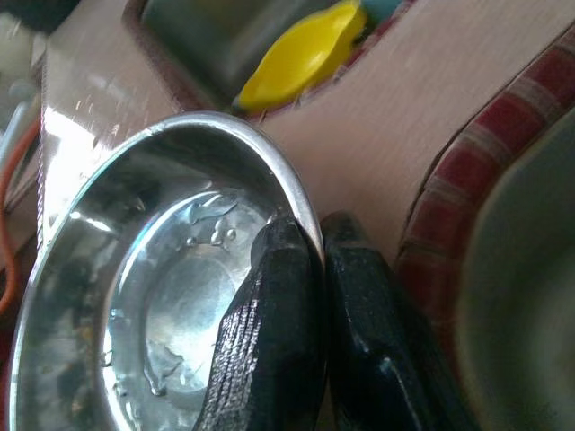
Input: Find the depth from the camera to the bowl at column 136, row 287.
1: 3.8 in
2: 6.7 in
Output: 2: 6.7 in
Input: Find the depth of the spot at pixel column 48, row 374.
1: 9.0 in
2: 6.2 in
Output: 2: 6.2 in
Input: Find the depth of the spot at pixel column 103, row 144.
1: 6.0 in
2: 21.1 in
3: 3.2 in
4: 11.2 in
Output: 4: 11.2 in
